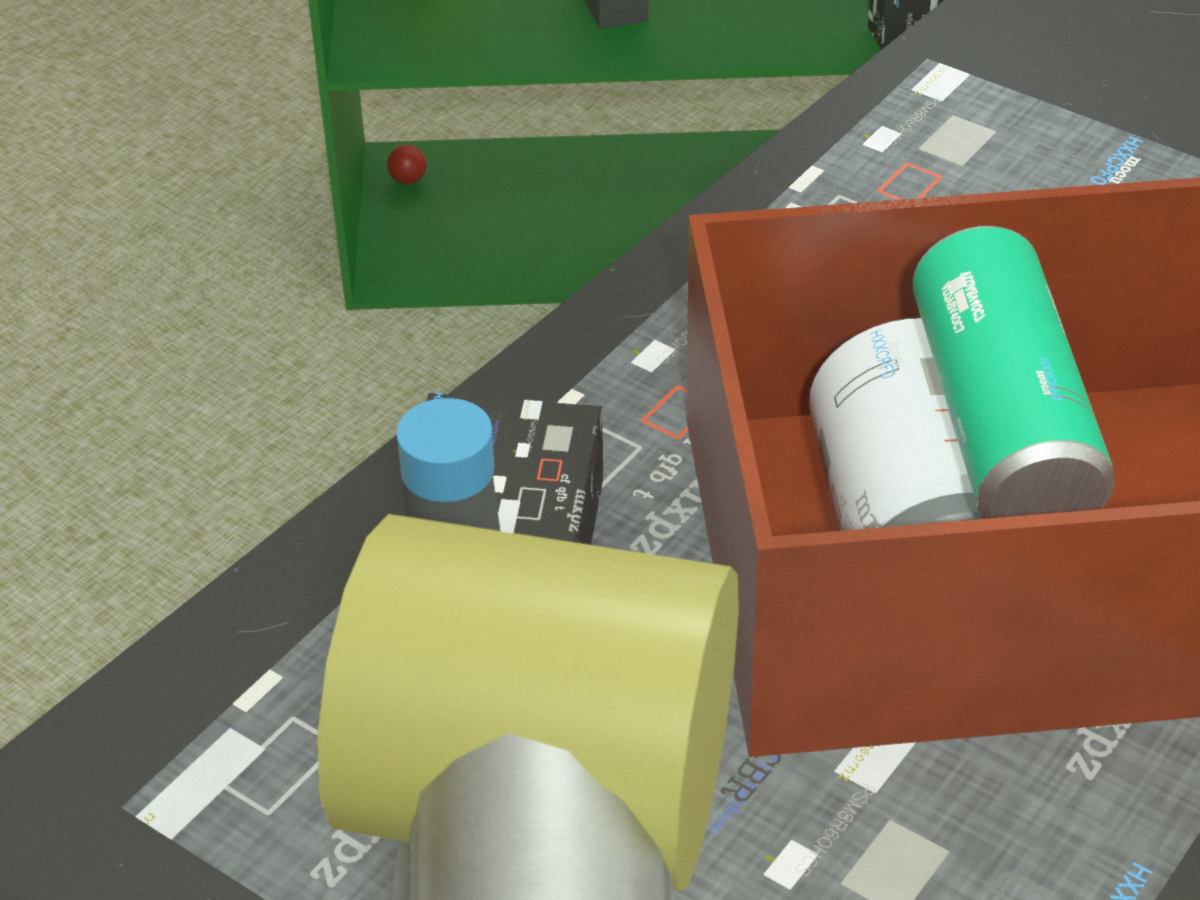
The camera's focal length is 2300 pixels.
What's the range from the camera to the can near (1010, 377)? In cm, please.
Roughly 88.3 cm.
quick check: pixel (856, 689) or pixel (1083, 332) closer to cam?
Pixel (856, 689).
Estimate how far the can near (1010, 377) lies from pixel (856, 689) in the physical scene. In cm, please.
Roughly 13.5 cm.
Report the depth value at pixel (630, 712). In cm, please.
Roughly 53.5 cm.
